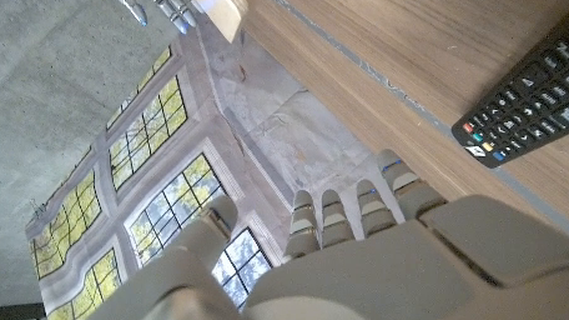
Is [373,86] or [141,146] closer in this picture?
[373,86]

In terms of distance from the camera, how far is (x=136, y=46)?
972 mm

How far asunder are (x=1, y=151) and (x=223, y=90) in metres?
0.776

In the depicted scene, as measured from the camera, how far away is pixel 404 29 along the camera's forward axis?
237mm

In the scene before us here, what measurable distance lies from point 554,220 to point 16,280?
1.810 meters

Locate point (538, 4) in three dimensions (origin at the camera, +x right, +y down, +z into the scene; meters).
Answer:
(0.130, -0.073, 0.139)

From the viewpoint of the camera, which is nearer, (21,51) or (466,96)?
(466,96)

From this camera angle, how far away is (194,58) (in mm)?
822

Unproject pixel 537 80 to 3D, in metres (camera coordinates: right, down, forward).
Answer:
(0.134, -0.039, 0.142)

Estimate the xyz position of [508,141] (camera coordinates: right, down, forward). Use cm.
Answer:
(15.6, -1.1, 18.5)

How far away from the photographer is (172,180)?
71.6cm

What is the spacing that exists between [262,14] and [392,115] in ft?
1.111

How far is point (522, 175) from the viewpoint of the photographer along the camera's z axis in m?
0.234

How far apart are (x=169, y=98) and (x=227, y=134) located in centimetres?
24.8

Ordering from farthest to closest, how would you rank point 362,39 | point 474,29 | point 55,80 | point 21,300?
point 21,300 > point 55,80 > point 362,39 > point 474,29

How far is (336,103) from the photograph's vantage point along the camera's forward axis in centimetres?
55.1

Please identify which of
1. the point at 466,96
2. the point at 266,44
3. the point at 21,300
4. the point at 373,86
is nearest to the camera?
the point at 466,96

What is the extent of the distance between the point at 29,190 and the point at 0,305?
644 mm

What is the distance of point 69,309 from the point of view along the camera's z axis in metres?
0.756

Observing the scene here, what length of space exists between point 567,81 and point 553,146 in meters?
0.081

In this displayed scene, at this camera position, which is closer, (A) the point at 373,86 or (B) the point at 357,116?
(A) the point at 373,86

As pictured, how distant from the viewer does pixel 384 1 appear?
9.30 inches

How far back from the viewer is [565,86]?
0.436 ft
